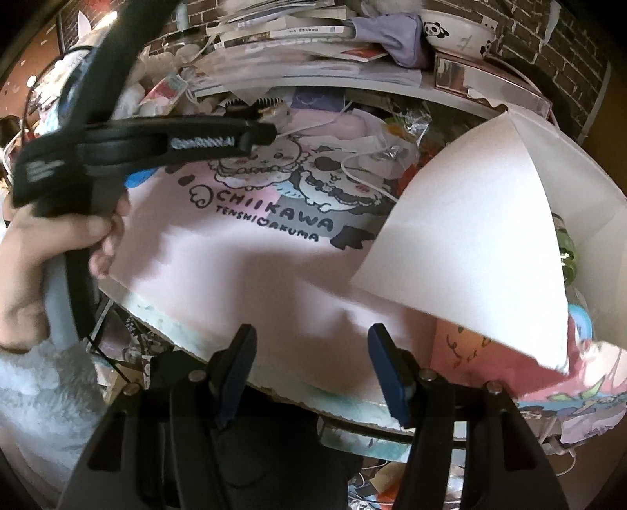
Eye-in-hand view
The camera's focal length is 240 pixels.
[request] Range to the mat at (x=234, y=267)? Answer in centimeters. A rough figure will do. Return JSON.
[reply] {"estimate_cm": 19}
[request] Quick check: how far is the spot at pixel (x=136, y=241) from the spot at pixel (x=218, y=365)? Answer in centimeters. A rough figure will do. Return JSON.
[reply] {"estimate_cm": 20}
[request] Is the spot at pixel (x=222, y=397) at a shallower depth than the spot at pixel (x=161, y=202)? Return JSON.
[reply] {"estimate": true}
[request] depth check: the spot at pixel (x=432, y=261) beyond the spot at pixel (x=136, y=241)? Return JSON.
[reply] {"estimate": false}
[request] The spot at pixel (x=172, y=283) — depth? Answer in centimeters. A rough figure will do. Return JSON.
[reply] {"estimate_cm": 18}
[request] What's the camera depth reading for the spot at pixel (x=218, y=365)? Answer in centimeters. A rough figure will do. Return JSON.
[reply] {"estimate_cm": 8}
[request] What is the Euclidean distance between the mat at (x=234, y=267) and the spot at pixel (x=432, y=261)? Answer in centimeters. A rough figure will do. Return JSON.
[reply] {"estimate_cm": 15}
